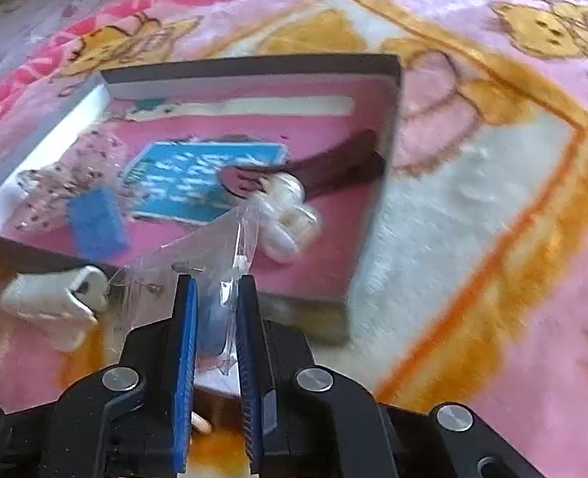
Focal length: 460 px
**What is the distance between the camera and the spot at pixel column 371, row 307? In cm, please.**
Approx. 23.3 cm.

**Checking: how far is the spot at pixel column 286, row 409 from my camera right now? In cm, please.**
Approx. 7.9 cm.

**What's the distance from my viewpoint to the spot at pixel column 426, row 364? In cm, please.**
Approx. 20.3 cm.

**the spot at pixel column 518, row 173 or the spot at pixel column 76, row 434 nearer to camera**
The spot at pixel column 76, row 434.

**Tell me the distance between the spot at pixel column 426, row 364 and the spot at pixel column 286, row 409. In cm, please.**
Approx. 14.2 cm.

